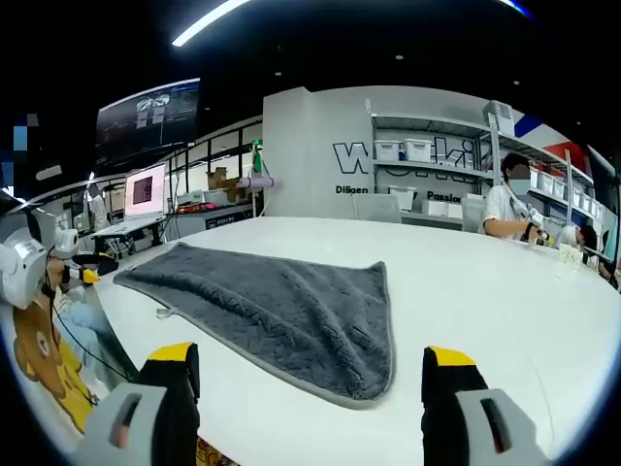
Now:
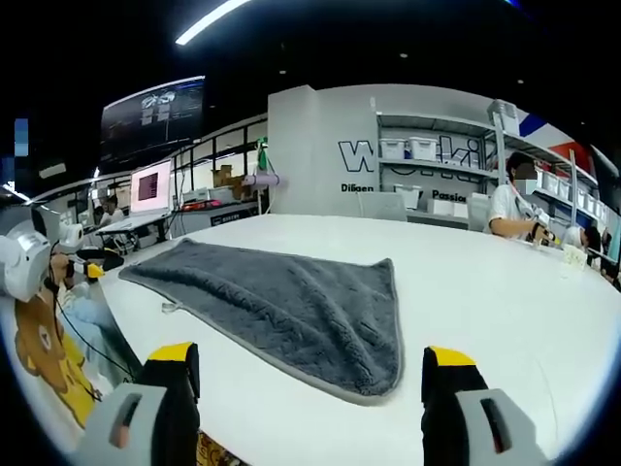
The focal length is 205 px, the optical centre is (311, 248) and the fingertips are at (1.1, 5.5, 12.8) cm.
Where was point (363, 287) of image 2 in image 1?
[356, 291]
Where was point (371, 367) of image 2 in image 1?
[362, 371]
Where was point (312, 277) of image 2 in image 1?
[306, 281]
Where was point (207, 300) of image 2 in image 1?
[200, 305]
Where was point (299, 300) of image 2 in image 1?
[292, 304]
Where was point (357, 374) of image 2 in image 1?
[349, 378]
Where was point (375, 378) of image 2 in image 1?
[366, 382]
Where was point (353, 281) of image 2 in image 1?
[346, 284]
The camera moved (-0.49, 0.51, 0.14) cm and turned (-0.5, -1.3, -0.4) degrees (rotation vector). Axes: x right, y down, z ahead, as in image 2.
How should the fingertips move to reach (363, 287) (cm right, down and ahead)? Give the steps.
Match in image 1: (356, 291)
Lens distortion: small
With the camera's turn undone = (356, 291) rotated by (0.5, 1.3, 0.4) degrees = (361, 290)
Parallax in y = 290 - 287 = 3 px, too small to triangulate
Estimated depth ≈ 34.0 cm
Right of the camera ≈ 8.8 cm
Down from the camera ≈ 6.7 cm
From the fingertips = (right, down, depth) - fingertips = (8.8, 6.7, 34.0) - (1.1, 5.5, 12.8) = (7.7, 1.2, 21.2) cm
Is that point where the fingertips would close? no
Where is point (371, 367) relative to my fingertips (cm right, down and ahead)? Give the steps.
Match in image 1: (362, 371)
Lens distortion: too large to triangulate
Estimated depth ≈ 17.6 cm
Right of the camera ≈ 6.0 cm
Down from the camera ≈ 12.0 cm
From the fingertips = (right, down, depth) - fingertips = (6.0, 12.0, 17.6) - (1.1, 5.5, 12.8) = (4.9, 6.5, 4.8) cm
Is that point where the fingertips would close? no
